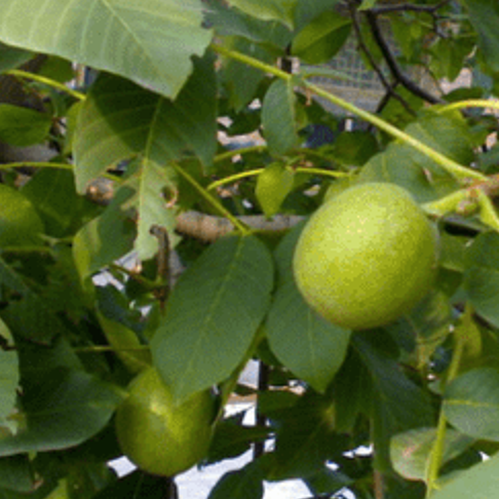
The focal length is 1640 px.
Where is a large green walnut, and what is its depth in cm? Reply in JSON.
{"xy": [366, 257], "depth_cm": 54.9}
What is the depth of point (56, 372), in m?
0.661
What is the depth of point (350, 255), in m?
0.549
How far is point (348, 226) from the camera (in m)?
0.552
